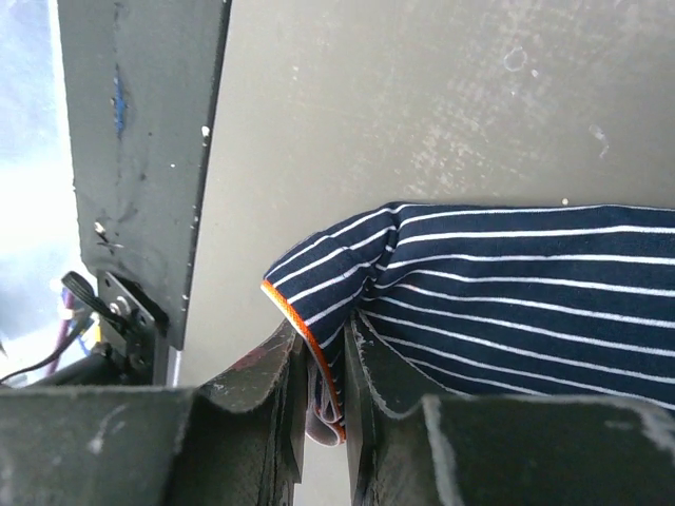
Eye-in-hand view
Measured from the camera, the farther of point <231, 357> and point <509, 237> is point <231, 357>.
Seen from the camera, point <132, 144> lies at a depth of 21 cm.
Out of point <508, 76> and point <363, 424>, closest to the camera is point <363, 424>.
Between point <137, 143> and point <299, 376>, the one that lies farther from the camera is point <137, 143>.
